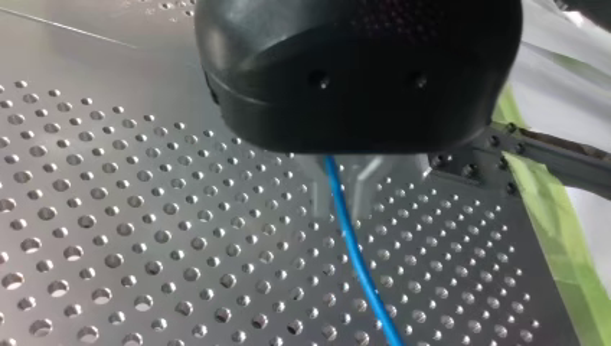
Pixel (104, 196) is at a depth of 0.253 m.
From the viewpoint of this photo, pixel (176, 129) is 0.301 m away.
Between pixel (554, 281) and pixel (78, 241), the object deeper in the scene is pixel (554, 281).
The vector from pixel (78, 241) to pixel (10, 55) has a length of 0.154 m.
Seen from the camera, of pixel (10, 55) and pixel (484, 167) the further one is pixel (484, 167).
The 3D distance between pixel (104, 196) and pixel (415, 218) comes to 0.210 m.
